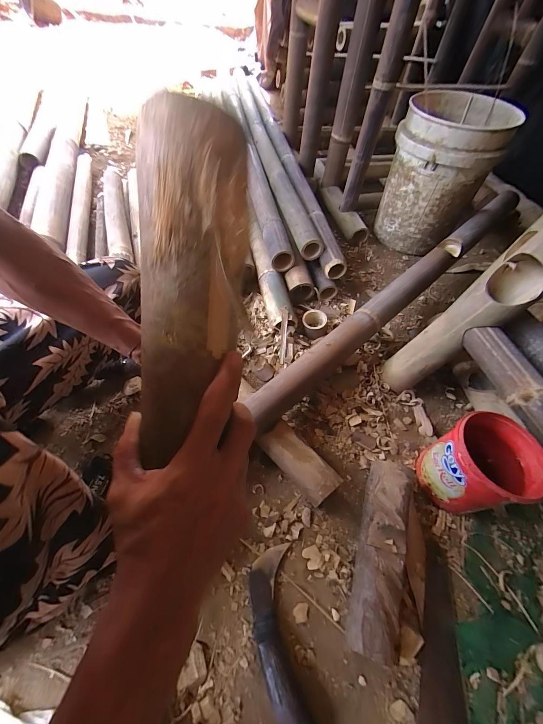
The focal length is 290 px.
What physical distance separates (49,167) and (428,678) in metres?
1.59

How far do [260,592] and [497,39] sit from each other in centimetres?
189.8

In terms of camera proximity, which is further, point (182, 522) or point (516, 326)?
point (516, 326)

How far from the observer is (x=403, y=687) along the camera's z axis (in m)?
0.41

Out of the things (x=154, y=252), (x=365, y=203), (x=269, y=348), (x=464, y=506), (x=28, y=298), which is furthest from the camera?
(x=365, y=203)

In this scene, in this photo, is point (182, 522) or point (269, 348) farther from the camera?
point (269, 348)

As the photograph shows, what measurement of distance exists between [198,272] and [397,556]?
1.678 feet

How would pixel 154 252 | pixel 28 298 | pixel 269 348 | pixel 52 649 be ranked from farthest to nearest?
pixel 269 348 → pixel 52 649 → pixel 28 298 → pixel 154 252

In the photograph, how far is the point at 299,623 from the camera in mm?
435

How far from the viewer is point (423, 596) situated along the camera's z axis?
1.521 ft

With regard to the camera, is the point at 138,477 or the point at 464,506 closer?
the point at 138,477

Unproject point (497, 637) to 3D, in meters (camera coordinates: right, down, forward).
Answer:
(0.339, 0.413, 0.429)

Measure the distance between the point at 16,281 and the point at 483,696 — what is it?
31.50 inches

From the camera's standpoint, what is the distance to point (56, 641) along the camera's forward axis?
0.40 m

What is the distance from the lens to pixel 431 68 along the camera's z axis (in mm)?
1191

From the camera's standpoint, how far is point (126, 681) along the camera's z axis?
0.478ft

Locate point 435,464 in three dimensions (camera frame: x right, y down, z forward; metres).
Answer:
(0.297, 0.186, 0.518)

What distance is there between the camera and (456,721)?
0.39 m

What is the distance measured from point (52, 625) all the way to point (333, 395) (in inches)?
23.17

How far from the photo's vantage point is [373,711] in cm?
39.1

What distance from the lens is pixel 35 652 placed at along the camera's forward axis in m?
0.39

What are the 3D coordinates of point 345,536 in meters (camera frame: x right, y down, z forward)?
(0.130, 0.307, 0.502)

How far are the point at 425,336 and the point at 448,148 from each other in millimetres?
558
